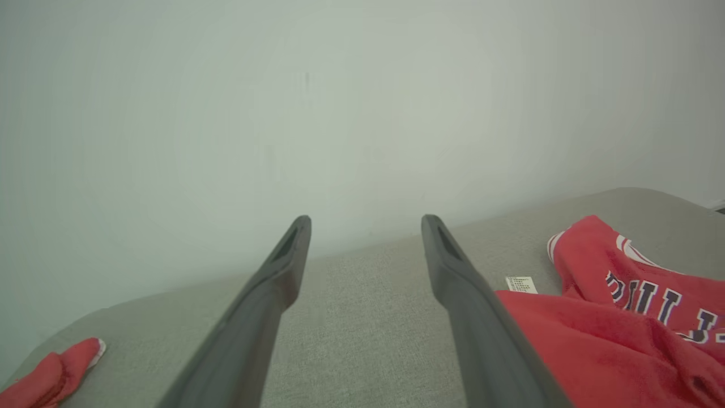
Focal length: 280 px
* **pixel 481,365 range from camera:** 0.068m
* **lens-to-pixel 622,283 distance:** 0.271m
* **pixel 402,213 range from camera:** 0.584m
